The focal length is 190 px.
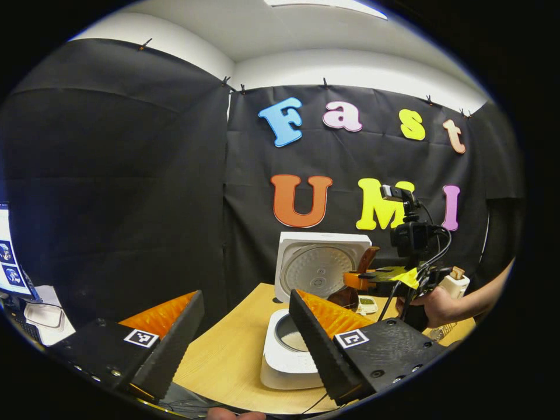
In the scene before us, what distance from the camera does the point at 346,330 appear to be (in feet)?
0.264

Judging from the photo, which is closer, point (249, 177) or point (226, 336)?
point (226, 336)

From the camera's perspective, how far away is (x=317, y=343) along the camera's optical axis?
0.258ft

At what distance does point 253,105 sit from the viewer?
974 millimetres

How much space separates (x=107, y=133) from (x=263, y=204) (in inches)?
32.13

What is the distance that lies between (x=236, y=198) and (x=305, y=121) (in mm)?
625

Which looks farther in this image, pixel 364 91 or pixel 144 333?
pixel 364 91

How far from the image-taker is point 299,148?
3.105 ft

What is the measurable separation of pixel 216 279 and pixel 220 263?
10.7 centimetres

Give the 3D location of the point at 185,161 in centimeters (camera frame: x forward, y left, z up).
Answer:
(72.9, 41.4, 24.9)

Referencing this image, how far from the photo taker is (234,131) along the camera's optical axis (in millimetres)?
986

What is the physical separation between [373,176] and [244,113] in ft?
2.770

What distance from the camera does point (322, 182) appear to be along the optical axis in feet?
3.032

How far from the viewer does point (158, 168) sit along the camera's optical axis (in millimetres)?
609

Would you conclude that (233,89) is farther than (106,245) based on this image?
Yes

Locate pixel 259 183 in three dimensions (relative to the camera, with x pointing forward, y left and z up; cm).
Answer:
(97.4, 10.5, 16.0)

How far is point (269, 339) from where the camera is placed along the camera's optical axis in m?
0.308
